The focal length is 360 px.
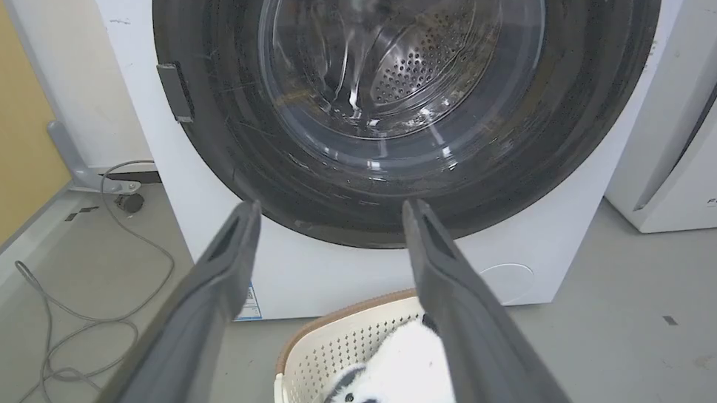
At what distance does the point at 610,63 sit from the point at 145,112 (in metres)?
0.505

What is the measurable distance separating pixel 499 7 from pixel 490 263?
378 millimetres

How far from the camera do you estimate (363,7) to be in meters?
0.390

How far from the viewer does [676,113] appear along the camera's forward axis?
0.703 m

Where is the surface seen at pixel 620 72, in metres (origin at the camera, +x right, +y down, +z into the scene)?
(0.268, -0.133, 0.370)

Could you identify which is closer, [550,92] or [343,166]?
[550,92]

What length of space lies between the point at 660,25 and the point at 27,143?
4.004 feet

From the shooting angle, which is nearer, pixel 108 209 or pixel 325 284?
pixel 325 284

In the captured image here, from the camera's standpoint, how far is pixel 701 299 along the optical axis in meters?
0.701

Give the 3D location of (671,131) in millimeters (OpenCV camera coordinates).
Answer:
(624, -140, 723)

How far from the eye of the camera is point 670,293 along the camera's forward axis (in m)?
0.719

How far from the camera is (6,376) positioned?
601mm

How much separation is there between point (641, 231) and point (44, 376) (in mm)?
1250

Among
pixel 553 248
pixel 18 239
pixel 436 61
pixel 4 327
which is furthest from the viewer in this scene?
pixel 18 239

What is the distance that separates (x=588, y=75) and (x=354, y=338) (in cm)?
45.3

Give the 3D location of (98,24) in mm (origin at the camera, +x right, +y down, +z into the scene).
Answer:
(-628, -426, 806)

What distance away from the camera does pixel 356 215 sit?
47.1cm

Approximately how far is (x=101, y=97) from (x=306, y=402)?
92.9 centimetres

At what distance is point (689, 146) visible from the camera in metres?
0.703

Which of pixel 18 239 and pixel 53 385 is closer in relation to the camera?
pixel 53 385

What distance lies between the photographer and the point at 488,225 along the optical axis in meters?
0.481

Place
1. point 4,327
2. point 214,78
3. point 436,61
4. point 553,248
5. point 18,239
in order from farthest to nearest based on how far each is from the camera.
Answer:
point 18,239 > point 4,327 > point 553,248 > point 436,61 > point 214,78

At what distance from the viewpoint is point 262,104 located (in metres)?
0.409
